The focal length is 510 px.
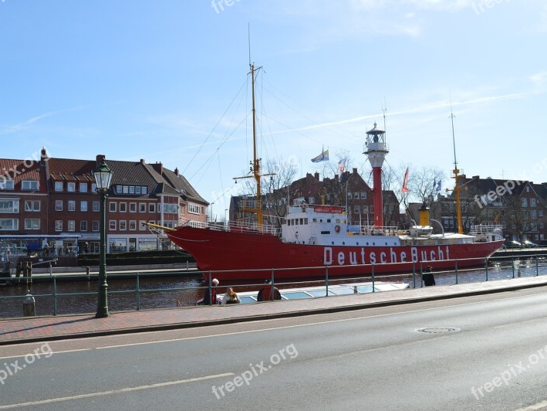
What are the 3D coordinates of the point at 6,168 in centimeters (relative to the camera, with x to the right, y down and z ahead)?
(-3529, -494, 6747)

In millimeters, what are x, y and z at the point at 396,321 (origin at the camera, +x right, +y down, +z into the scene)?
(3239, 3066, 13466)

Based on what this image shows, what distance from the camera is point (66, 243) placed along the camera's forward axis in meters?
66.8

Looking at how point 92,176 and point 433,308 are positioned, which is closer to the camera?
point 433,308

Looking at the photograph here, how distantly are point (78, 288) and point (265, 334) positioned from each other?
2935 cm

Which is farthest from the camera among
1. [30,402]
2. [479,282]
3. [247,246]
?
[247,246]

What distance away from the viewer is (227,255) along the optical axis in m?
38.0

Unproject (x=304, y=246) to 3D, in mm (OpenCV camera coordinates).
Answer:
(2393, 3141, 39529)

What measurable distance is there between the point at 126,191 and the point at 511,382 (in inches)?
2742

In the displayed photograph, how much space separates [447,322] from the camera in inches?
512

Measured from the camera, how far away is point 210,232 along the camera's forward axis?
37.7 metres

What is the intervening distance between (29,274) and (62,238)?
2438 cm

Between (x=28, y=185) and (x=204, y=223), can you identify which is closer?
(x=204, y=223)

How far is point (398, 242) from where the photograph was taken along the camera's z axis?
46.6 m

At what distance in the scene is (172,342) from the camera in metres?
11.2

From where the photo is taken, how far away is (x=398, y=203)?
251 feet

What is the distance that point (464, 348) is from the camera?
9536 millimetres

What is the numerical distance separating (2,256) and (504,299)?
4239 centimetres

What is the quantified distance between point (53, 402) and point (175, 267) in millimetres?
45588

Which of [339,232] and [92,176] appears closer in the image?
[339,232]

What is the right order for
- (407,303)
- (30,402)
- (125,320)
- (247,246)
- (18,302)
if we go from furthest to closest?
(247,246), (18,302), (407,303), (125,320), (30,402)

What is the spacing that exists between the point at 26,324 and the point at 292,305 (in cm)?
789

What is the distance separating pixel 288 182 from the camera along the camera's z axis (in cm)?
6800
